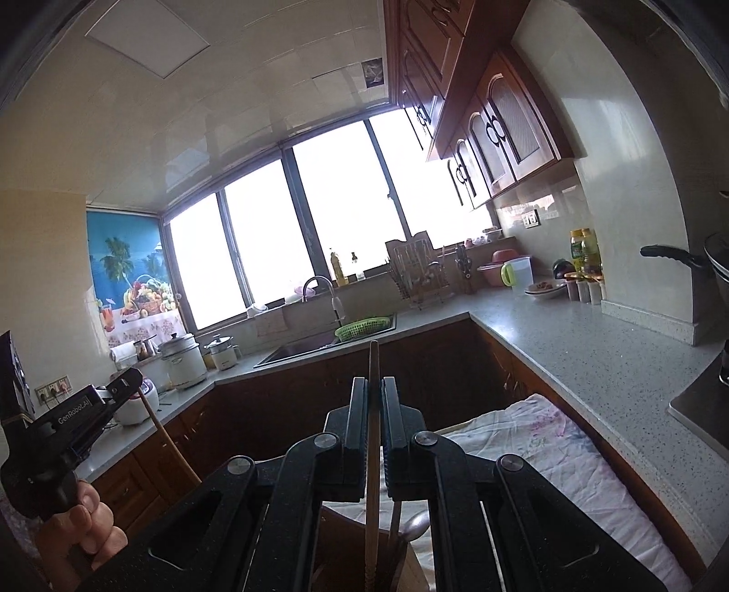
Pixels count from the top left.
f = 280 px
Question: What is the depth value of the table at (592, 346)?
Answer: 1.6 ft

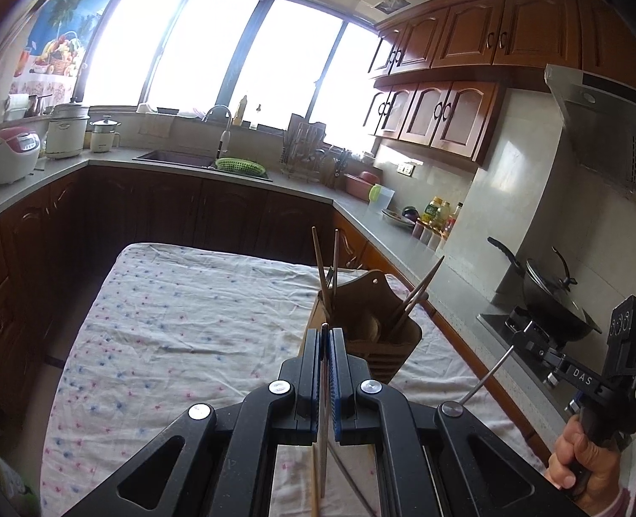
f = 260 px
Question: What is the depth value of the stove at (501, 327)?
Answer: 2.0 ft

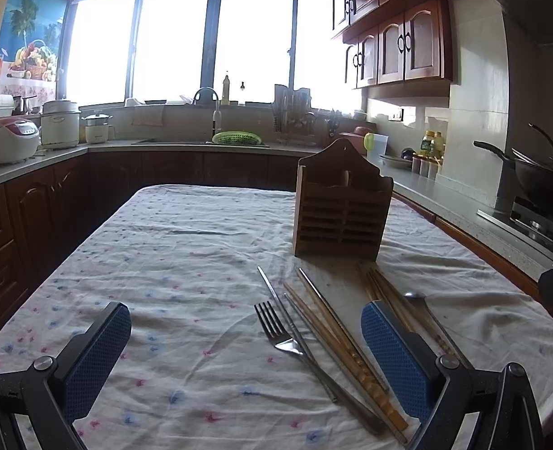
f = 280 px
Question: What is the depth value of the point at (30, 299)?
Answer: 0.7 ft

